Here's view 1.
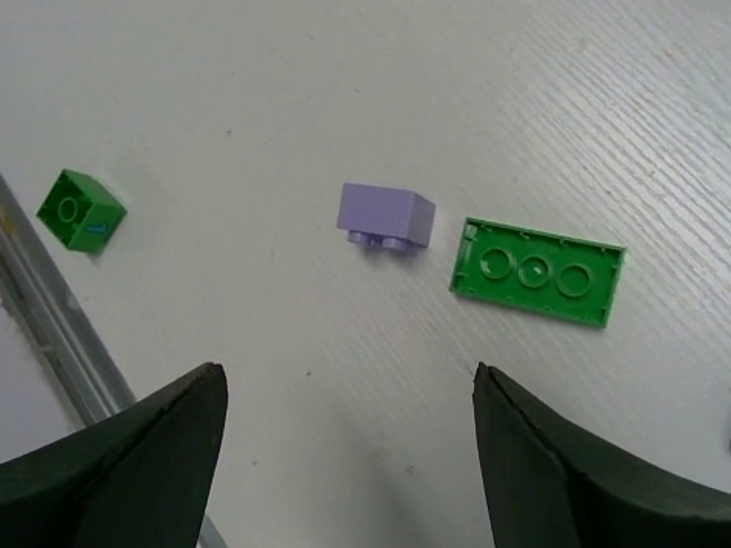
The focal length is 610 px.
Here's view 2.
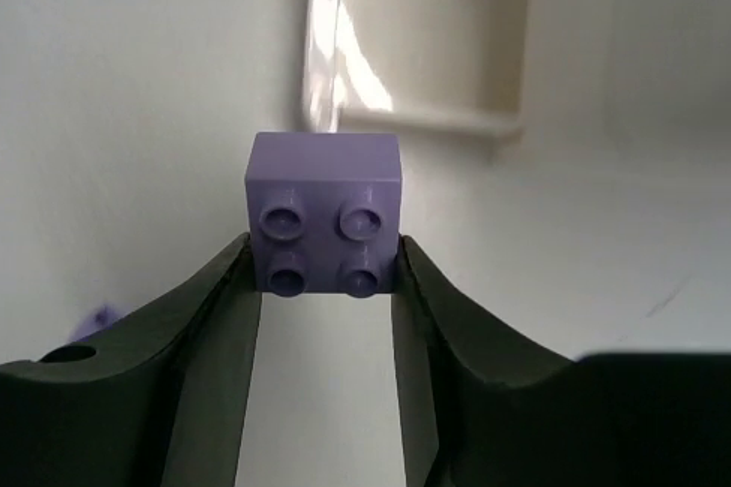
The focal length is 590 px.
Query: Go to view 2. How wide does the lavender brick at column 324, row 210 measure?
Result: 0.031 meters
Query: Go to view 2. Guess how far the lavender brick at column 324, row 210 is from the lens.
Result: 0.120 meters
